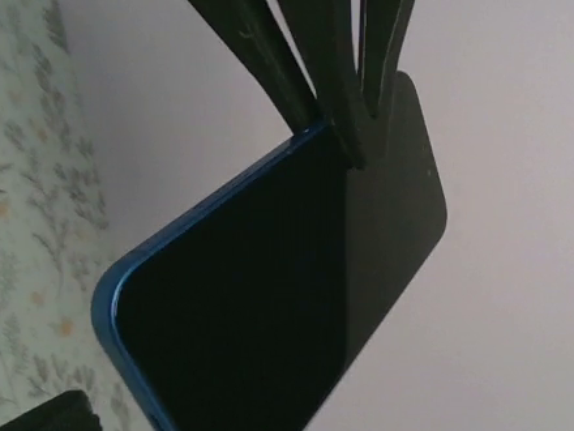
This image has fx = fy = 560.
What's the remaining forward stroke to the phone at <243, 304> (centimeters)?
Approx. 4.5 centimeters.

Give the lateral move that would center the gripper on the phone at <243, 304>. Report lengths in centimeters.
Probably 3.5 centimeters left.

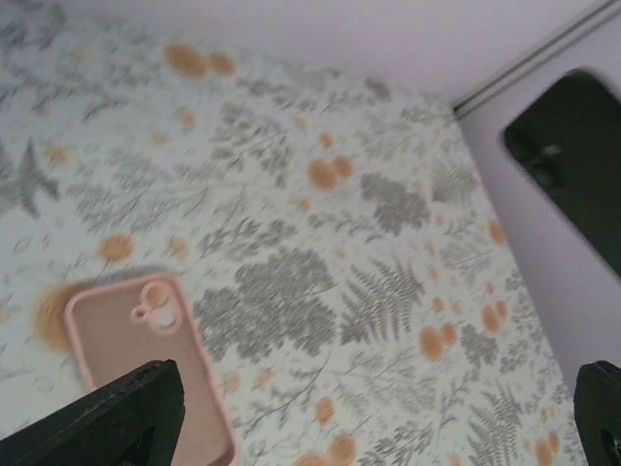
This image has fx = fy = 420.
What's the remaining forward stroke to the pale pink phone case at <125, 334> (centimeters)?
Approx. 16.2 centimeters.

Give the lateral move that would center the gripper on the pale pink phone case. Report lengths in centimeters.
Probably 17.8 centimeters left.

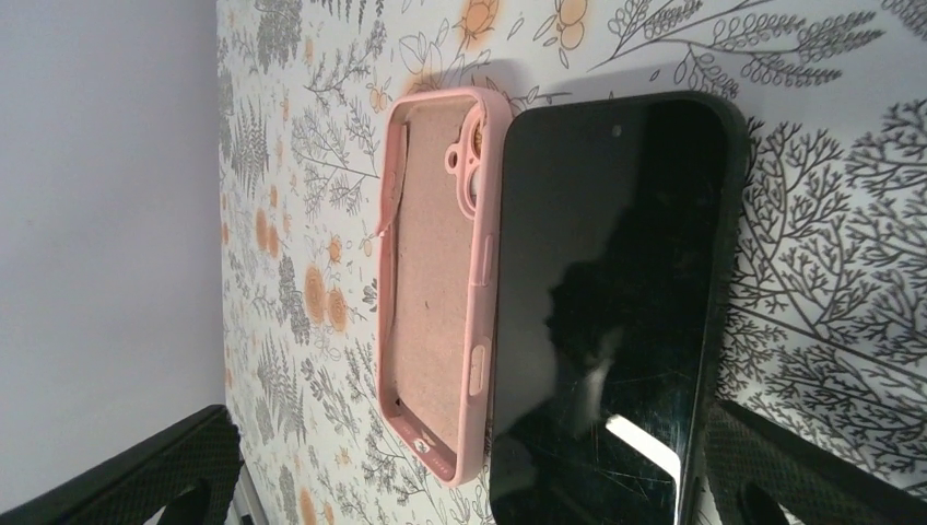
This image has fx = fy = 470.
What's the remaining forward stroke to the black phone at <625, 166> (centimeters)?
Approx. 4.3 centimeters.

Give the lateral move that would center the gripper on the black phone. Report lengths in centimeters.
Probably 3.6 centimeters right.

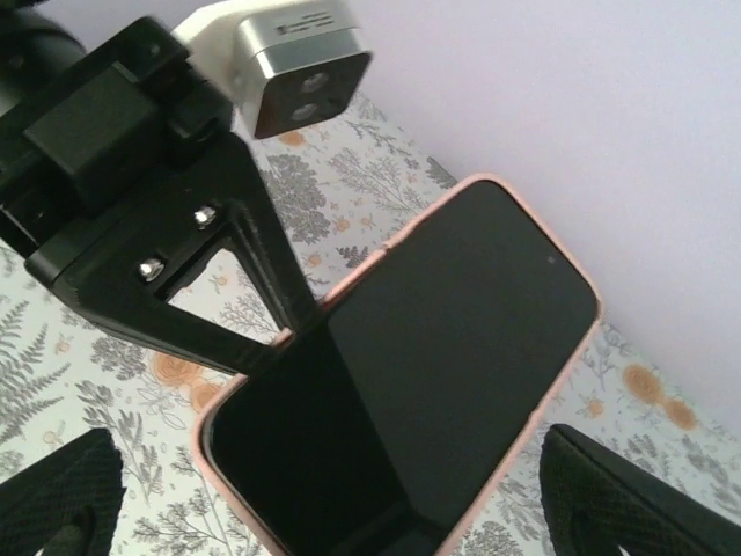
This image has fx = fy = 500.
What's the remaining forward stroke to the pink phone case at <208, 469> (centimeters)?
Approx. 2.2 centimeters.

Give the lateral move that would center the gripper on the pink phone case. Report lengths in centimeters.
Probably 3.2 centimeters left.

